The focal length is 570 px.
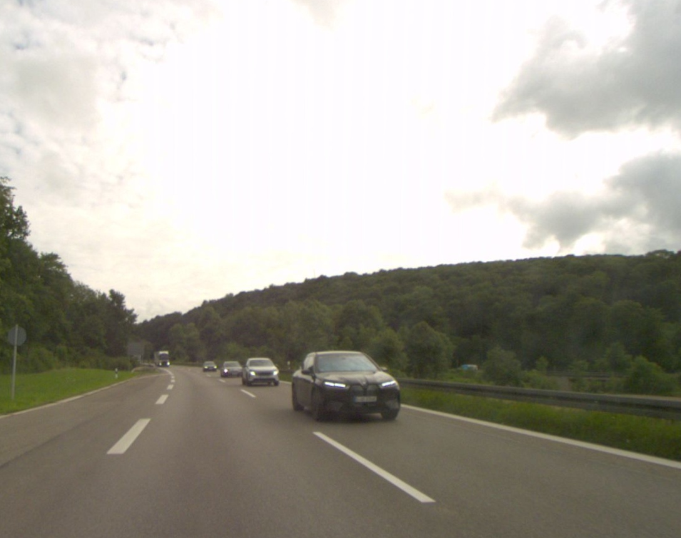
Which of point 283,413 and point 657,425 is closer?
point 657,425

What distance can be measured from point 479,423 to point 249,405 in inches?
323

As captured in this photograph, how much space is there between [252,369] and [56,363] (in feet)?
109

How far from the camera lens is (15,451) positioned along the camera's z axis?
9351mm

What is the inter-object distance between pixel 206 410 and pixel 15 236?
122 ft

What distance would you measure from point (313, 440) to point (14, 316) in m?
37.2

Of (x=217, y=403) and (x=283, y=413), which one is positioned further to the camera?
(x=217, y=403)

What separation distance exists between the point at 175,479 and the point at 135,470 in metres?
0.96

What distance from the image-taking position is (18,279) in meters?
41.6

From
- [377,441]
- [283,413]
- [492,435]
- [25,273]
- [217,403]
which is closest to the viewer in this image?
[377,441]

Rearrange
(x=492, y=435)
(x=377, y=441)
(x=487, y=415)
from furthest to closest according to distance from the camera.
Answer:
(x=487, y=415) → (x=492, y=435) → (x=377, y=441)

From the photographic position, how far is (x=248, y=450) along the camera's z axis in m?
9.95

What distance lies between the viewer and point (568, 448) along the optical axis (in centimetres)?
1057

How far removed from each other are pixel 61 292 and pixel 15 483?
55.1 meters

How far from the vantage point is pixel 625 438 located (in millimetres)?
9884

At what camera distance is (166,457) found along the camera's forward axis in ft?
29.8

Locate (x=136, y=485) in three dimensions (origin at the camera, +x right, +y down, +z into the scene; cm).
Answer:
(-272, 286, 695)

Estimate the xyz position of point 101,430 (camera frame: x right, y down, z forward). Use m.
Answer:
(-5.73, 3.81, 12.49)

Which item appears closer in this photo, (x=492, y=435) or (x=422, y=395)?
(x=492, y=435)

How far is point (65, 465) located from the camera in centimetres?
821

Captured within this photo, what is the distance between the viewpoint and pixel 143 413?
17.0 metres

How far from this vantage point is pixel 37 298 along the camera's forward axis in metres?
43.9

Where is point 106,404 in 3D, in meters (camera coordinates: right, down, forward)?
(-9.12, 5.15, 20.45)
